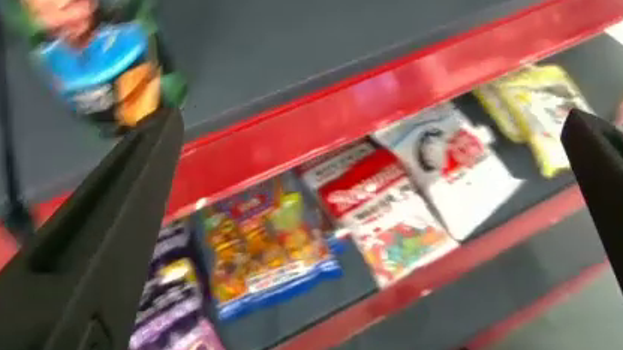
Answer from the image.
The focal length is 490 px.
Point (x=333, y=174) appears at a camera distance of 695 mm.
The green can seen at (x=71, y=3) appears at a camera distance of 201 mm.
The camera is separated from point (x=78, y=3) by 202 mm.
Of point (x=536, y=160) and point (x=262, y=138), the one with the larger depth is point (x=536, y=160).
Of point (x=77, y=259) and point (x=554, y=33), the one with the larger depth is point (x=554, y=33).
